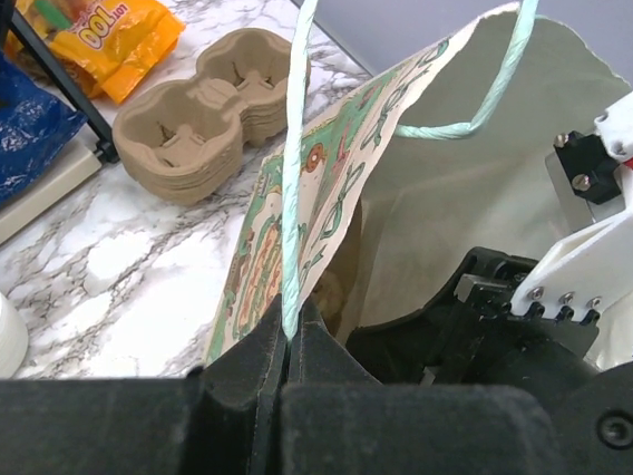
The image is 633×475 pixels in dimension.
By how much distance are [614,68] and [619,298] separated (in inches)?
12.39

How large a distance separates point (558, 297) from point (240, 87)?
1.371ft

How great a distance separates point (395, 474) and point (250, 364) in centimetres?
6.1

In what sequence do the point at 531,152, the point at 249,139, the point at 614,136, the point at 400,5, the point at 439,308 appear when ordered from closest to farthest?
the point at 614,136 → the point at 439,308 → the point at 531,152 → the point at 249,139 → the point at 400,5

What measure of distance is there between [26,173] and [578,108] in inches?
17.15

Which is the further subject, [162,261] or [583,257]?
[162,261]

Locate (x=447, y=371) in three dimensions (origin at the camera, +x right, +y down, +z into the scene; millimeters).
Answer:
(52, 54, 173)

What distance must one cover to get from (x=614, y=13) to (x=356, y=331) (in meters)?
0.35

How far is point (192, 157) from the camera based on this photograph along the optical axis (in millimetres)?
442

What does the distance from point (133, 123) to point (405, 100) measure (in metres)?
0.35

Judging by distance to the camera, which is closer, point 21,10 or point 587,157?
point 587,157

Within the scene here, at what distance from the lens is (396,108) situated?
0.13m

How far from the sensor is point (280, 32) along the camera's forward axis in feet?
2.03

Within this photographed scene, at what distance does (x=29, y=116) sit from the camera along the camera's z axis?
15.36 inches

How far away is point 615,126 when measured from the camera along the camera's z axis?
5.75 inches

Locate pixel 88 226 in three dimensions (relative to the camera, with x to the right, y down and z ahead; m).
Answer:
(-0.233, -0.011, 0.443)

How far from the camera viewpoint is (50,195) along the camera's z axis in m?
0.43

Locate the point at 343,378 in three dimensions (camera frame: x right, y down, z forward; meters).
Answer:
(0.005, 0.026, 0.079)

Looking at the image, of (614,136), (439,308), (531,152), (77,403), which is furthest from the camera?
(531,152)

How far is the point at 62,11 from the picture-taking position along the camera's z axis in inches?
19.53

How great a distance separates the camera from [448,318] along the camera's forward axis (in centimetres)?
17.9

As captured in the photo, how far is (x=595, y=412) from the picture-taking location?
7.9 cm

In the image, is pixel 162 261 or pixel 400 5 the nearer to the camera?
pixel 162 261
